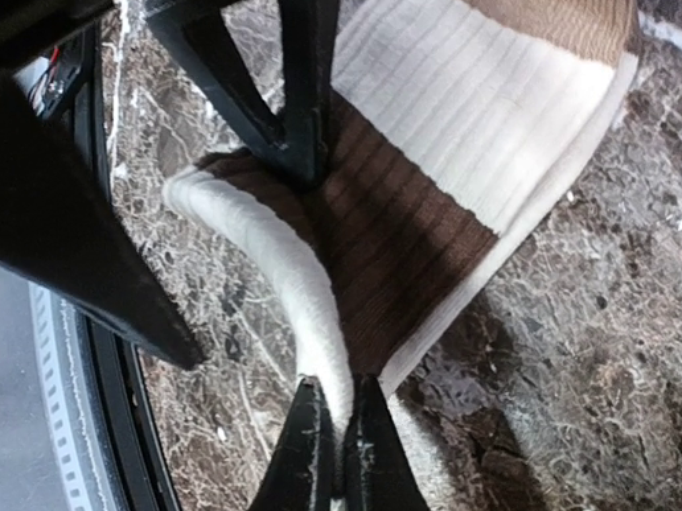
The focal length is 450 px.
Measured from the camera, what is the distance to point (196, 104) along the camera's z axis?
7.25 inches

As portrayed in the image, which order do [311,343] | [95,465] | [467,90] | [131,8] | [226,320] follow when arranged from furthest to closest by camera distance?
[131,8], [95,465], [226,320], [467,90], [311,343]

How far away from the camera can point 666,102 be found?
0.085 metres

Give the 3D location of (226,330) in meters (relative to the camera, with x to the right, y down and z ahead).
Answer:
(-0.040, 0.027, 0.156)

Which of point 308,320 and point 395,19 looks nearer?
point 308,320

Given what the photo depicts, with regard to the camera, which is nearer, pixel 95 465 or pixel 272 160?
pixel 272 160

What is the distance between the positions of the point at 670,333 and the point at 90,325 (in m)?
0.251

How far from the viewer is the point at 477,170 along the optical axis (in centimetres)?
10.9

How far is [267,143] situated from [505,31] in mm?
75

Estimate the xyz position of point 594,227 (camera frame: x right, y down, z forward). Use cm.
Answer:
(5.9, -0.6, 9.4)

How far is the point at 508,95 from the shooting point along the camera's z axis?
106 millimetres

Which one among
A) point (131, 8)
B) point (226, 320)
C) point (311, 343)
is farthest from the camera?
point (131, 8)

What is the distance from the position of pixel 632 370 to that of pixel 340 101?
0.351ft

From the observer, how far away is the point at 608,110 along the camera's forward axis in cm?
9.3

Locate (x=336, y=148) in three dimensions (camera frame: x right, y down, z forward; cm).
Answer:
(-0.1, -3.1, 12.9)

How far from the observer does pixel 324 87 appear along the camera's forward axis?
0.108 meters

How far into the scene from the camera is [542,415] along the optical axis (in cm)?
9.5

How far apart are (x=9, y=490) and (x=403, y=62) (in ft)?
1.477

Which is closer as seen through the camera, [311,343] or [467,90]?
[311,343]

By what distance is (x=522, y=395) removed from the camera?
0.099 meters

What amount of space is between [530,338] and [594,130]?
0.172ft

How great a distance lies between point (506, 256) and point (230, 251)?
0.096 metres

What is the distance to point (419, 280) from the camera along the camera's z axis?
113 mm
